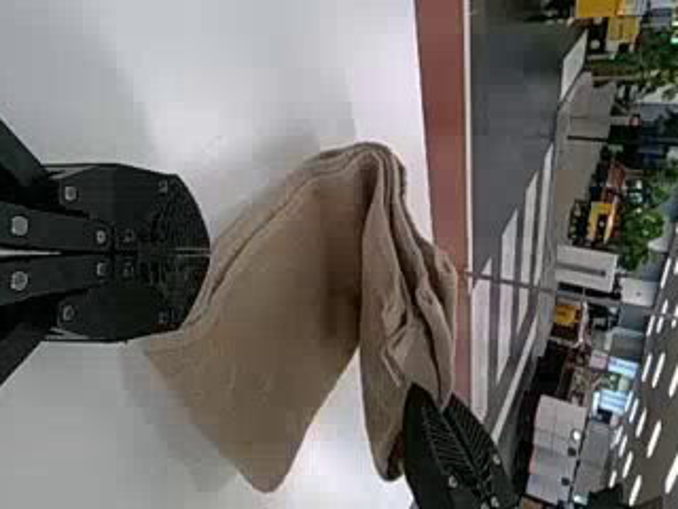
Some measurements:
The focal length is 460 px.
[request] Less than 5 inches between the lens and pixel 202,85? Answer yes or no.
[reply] no
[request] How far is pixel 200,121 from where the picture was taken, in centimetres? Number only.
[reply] 26.7
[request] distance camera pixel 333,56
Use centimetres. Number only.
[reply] 35.3
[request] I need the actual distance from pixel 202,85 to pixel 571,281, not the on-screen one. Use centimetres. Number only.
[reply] 792.0
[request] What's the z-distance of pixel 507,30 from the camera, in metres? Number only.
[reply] 3.595
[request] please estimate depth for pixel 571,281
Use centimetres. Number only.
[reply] 718.4
